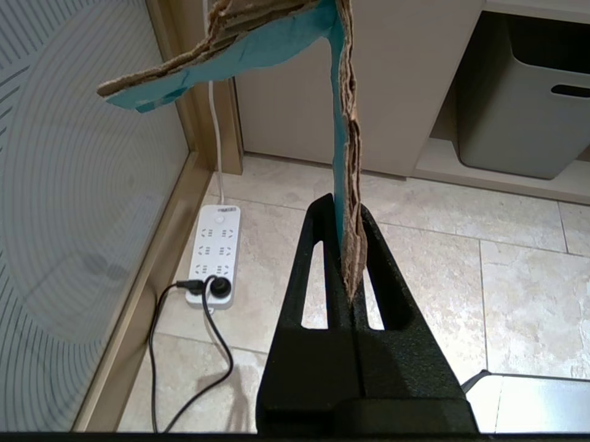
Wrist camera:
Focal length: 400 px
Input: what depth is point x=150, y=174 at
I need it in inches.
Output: About 26.8 in.
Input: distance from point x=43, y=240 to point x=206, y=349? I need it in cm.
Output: They're about 37.9 cm apart.
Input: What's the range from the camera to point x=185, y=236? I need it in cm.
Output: About 83.9 cm.
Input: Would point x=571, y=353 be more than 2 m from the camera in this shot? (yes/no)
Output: no
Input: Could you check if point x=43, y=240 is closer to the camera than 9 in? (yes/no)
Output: no
